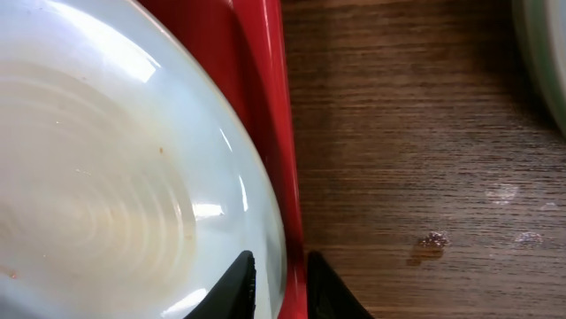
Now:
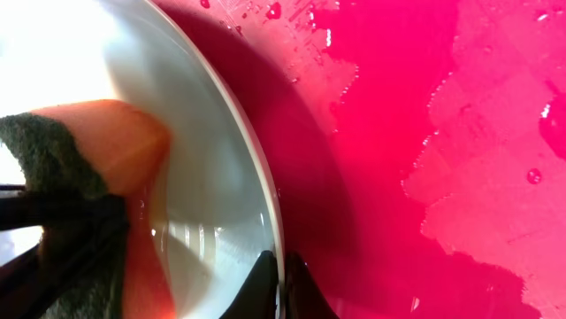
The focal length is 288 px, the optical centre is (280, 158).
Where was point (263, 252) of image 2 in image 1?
on the gripper
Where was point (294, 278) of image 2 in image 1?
on the gripper
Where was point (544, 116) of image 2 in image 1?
out of view
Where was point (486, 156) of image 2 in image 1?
out of view
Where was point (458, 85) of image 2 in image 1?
out of view
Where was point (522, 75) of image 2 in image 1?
out of view
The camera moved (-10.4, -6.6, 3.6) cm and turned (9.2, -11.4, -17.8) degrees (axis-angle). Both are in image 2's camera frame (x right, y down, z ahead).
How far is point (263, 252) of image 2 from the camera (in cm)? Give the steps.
Match in image 1: it moves with the camera, so can't triangulate
Estimated depth ≈ 9.0 cm
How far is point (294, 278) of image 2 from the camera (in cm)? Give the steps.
Match in image 1: it moves with the camera, so can't triangulate
Estimated depth ≈ 7.2 cm
